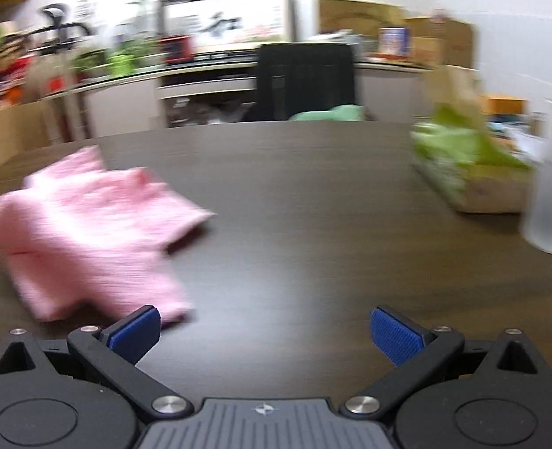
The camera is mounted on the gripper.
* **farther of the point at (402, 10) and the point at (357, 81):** the point at (402, 10)
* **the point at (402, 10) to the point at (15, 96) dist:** 8 ft
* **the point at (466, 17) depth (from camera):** 4 ft
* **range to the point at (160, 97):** 5 ft
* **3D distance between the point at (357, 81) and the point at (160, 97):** 3 ft
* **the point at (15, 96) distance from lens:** 5 ft
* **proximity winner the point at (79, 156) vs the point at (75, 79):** the point at (79, 156)
